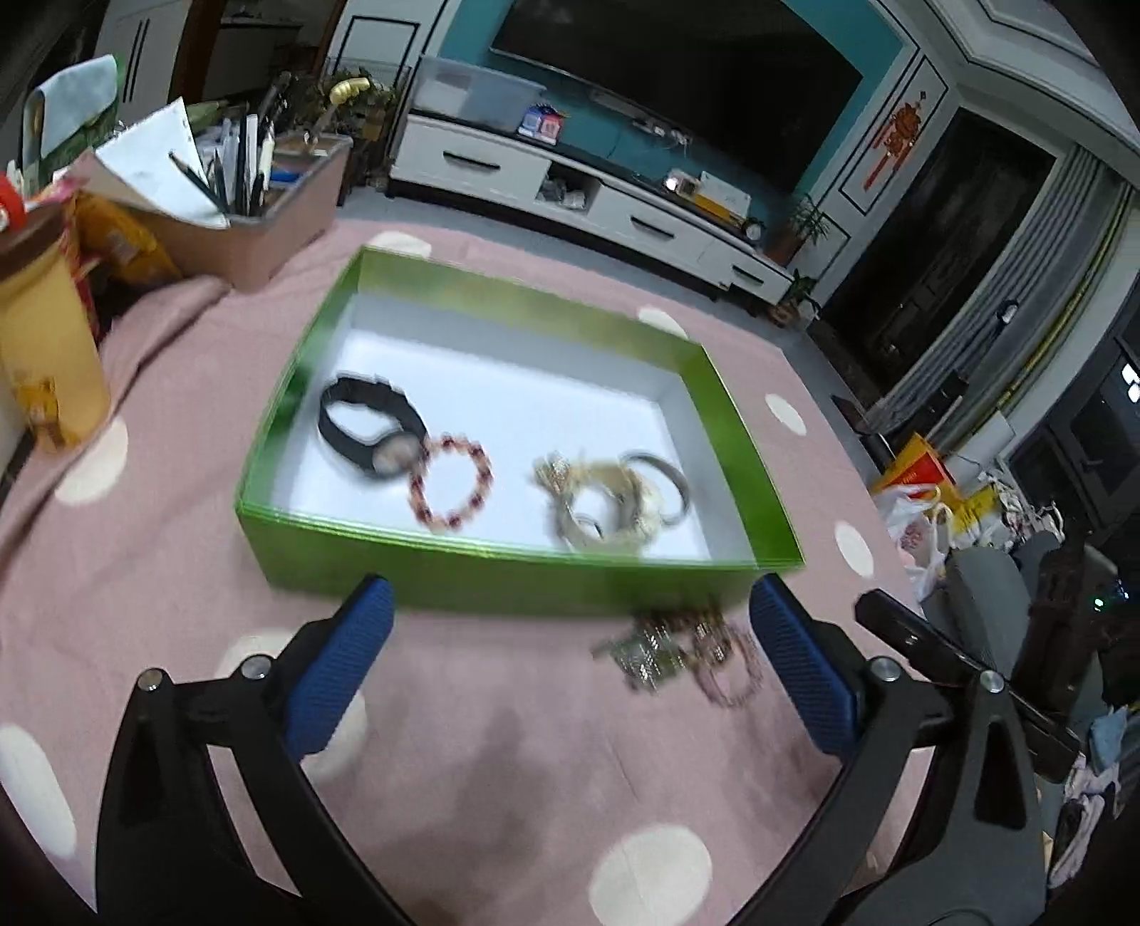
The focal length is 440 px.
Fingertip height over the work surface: 9.7 cm
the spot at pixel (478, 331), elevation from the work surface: 2.5 cm
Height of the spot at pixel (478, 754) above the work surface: 0.0 cm
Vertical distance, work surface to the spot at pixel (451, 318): 3.1 cm
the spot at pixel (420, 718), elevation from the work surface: 0.0 cm
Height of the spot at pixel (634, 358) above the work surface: 3.9 cm
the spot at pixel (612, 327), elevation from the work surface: 6.0 cm
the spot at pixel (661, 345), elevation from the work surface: 5.9 cm
